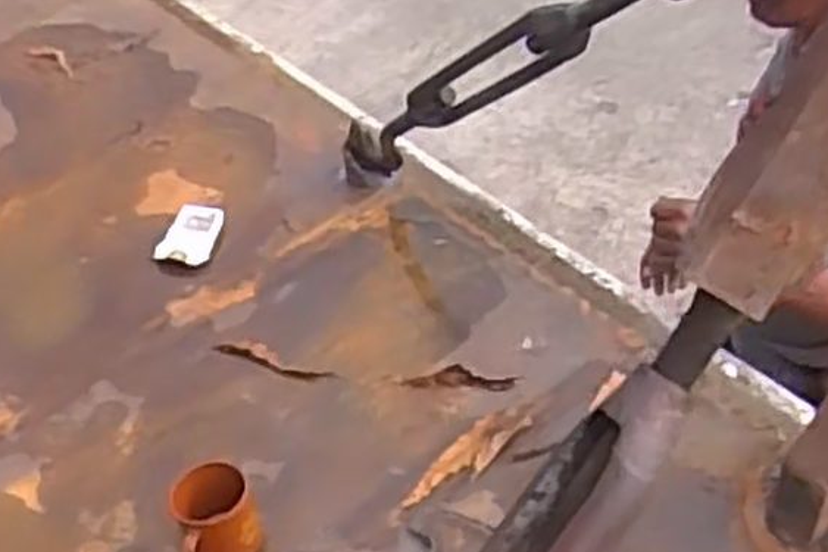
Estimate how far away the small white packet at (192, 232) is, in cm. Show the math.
Endpoints: (205, 204), (176, 267)
True size ≈ 9.2 cm
Apparent size = √((205 - 176)² + (267 - 204)²) = 69 px
Focal length ≈ 1140 px
Depth = focal length · true size / apparent size = 1140 · 9.2 / 69 = 152.0 cm
